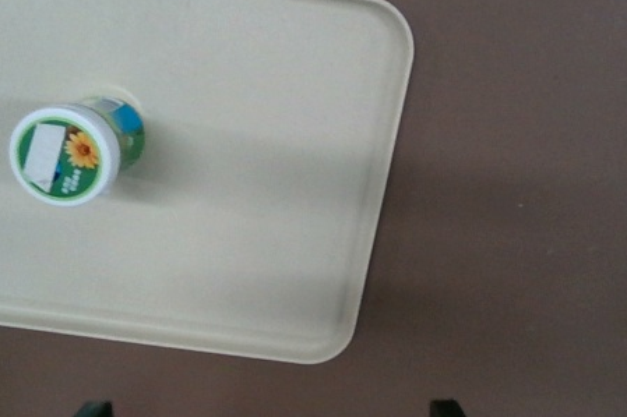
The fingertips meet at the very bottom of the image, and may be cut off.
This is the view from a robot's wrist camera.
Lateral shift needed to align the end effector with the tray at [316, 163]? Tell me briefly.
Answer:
0.6 in right to line up with the tray.
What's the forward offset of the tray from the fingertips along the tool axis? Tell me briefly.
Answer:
Looks like 9.2 in.
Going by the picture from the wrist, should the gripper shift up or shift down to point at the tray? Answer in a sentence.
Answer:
Nudge it up.
